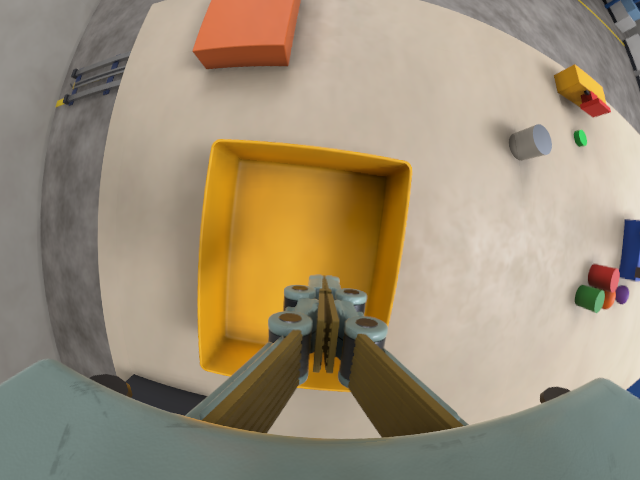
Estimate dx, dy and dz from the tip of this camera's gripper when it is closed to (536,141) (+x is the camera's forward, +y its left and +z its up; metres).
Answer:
(0.096, -0.341, 0.203)

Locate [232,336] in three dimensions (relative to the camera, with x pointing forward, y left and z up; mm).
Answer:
(373, 137, -151)

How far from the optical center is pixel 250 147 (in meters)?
0.272

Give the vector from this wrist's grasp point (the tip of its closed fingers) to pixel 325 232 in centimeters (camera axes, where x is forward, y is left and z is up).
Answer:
(16.6, -0.5, 5.8)

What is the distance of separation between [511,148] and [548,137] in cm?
7.5

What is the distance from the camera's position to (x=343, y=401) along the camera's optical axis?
0.392 meters

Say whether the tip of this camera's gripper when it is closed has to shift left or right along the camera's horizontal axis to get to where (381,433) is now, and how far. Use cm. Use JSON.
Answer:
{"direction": "right", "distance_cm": 2.1}

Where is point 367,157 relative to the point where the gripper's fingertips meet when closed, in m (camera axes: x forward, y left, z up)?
(0.065, -0.047, 0.134)

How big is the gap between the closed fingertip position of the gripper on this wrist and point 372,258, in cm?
18.7

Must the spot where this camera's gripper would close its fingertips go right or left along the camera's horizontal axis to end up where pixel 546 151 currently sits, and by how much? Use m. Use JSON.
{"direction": "right", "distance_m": 0.366}

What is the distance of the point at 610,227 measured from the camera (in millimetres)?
373

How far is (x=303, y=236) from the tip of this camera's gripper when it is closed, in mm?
176

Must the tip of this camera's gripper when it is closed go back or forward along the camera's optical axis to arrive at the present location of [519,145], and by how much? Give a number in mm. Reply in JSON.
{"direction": "forward", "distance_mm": 134}

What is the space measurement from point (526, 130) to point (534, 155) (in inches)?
1.71

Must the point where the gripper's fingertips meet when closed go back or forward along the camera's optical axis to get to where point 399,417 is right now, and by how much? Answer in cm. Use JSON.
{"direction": "back", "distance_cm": 12.4}

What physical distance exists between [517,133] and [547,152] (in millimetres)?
65

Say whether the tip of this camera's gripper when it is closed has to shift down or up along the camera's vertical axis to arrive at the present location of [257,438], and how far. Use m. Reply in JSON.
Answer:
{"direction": "up", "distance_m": 0.023}

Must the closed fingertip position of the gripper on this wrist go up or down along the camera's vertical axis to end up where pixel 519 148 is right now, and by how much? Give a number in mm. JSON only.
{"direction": "up", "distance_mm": 202}

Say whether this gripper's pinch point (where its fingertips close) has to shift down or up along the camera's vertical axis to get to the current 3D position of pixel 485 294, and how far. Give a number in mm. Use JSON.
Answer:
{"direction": "down", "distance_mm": 46}

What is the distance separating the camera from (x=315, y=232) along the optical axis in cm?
36.1
